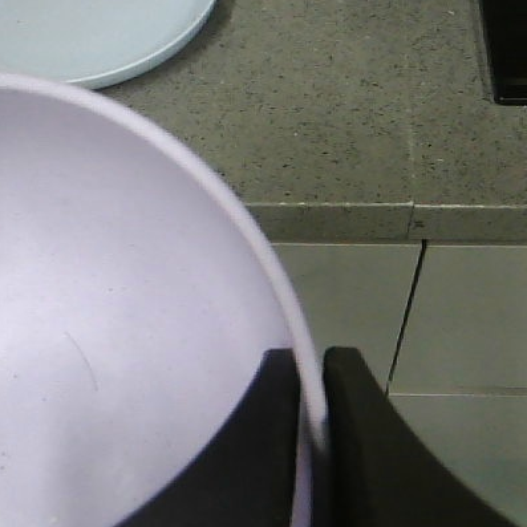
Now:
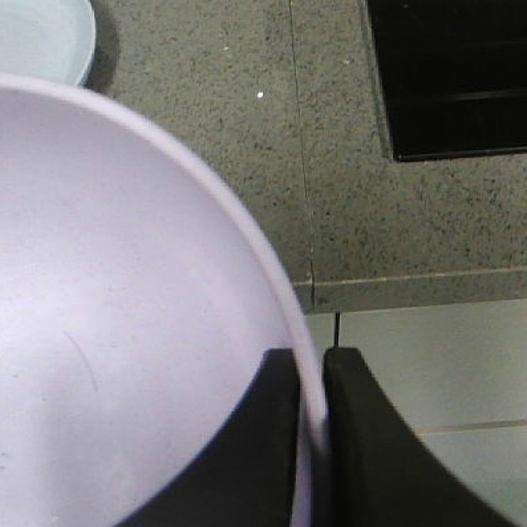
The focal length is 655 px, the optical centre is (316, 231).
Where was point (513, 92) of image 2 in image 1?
out of view
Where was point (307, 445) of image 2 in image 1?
on the gripper
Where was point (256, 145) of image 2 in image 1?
[363, 81]
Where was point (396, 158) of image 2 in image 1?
[496, 101]
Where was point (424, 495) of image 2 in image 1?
on the gripper
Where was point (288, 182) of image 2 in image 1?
[393, 115]
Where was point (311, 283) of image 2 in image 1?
[412, 204]
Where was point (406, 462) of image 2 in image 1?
on the gripper
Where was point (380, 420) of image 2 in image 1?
on the gripper
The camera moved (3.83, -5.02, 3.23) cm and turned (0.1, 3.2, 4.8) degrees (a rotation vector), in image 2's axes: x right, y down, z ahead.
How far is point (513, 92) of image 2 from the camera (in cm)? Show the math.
Match in image 1: out of view, so can't triangulate
Depth by eye ≈ 45.7 cm
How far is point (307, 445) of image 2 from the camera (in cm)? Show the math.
Match in image 1: it moves with the camera, so can't triangulate
Depth by eye ≈ 10.6 cm
